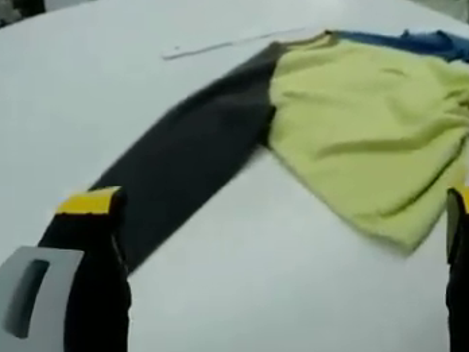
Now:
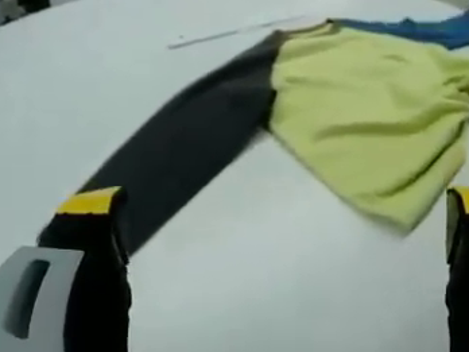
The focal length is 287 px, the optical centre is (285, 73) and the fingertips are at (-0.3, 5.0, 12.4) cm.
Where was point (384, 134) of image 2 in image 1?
[385, 151]
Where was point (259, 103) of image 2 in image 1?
[258, 119]
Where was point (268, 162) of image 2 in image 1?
[268, 180]
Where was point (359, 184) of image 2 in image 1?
[360, 203]
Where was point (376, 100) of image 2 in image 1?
[376, 116]
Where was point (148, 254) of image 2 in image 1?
[150, 267]
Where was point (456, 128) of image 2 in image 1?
[457, 144]
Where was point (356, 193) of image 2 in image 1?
[357, 213]
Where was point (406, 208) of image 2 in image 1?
[408, 228]
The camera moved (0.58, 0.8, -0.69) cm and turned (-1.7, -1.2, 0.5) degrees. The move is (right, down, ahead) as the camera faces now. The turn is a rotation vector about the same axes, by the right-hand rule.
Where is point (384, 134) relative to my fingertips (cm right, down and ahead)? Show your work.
Match in image 1: (385, 151)
Lens distortion: small
With the camera's turn undone = (385, 151) rotated by (1.7, 1.2, -0.5) degrees = (392, 142)
Disparity in x = 392 − 384 = 8 px, too small to triangulate
Estimated depth ≈ 29.4 cm
Right of the camera ≈ 10.8 cm
Down from the camera ≈ 6.5 cm
From the fingertips = (right, down, depth) − fingertips = (10.8, 6.5, 29.4) − (-0.3, 5.0, 12.4) = (11.1, 1.5, 17.0) cm
Would closing now pinch that exact spot? no
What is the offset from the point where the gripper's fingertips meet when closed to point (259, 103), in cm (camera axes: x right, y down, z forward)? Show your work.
Match in image 1: (258, 119)
Lens distortion: small
With the camera's turn undone = (258, 119) rotated by (1.7, 1.2, -0.5) degrees = (265, 110)
Disparity in y = 110 − 103 = 7 px, too small to triangulate
Estimated depth ≈ 31.8 cm
Right of the camera = (x − centre x) × depth ÷ focal length = (259 − 285) × 31.8 ÷ 287 = -2.9 cm
Down from the camera = (y − centre y) × depth ÷ focal length = (103 − 73) × 31.8 ÷ 287 = 3.3 cm
From the fingertips = (right, down, depth) − fingertips = (-2.9, 3.3, 31.8) − (-0.3, 5.0, 12.4) = (-2.6, -1.7, 19.4) cm
Would closing now pinch that exact spot? no
